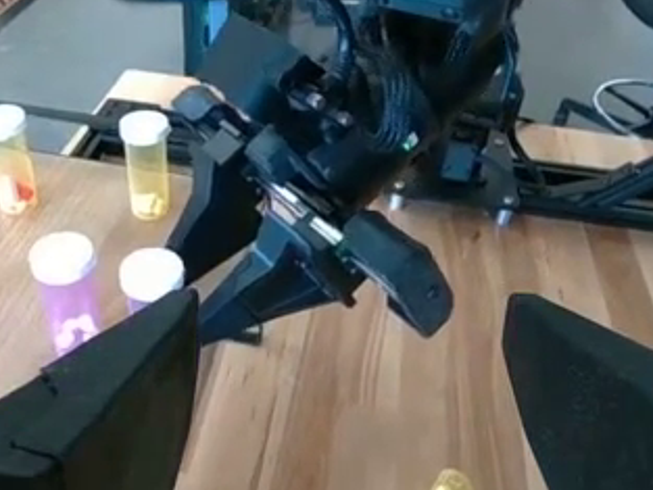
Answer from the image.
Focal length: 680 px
[request] Nearer to camera: point (535, 186), or point (545, 357)?
[reply] Of point (535, 186) and point (545, 357), the lower depth value goes to point (545, 357).
[request] Distance of point (99, 74) from the lens?
[reply] Measured from the camera, point (99, 74) is 245.5 cm away.
[request] Camera-to-point (468, 372) range?
[reply] From where the picture was taken, point (468, 372) is about 52.5 cm away.
[request] Which of point (76, 292) and point (7, 96) is the camera farther from?
[reply] For point (76, 292) versus point (7, 96), the deeper object is point (7, 96).
[request] If I'm looking through this camera, how far away is point (368, 105)?
[reply] Judging by eye, point (368, 105) is 26.0 cm from the camera.
[request] Give me the direct distance from point (535, 186) to point (545, 357).
[reply] A string stretched from point (535, 186) to point (545, 357) would measure 61.5 cm.
